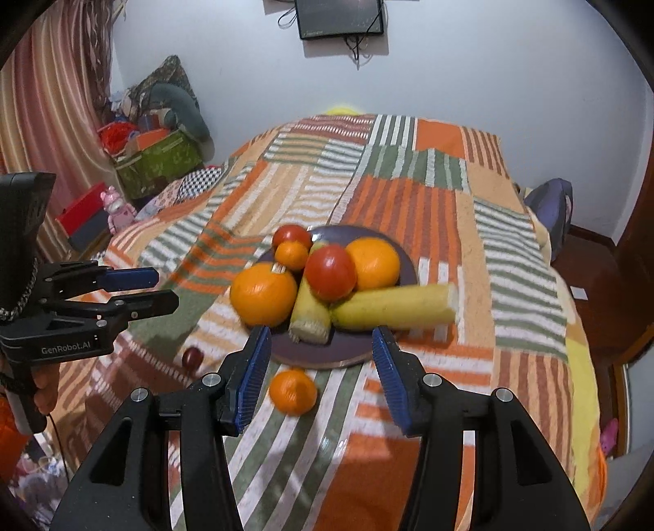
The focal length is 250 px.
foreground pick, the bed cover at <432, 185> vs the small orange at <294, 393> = the small orange
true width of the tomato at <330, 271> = 4 cm
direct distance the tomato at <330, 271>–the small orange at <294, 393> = 10 cm
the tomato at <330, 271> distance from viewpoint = 20 cm
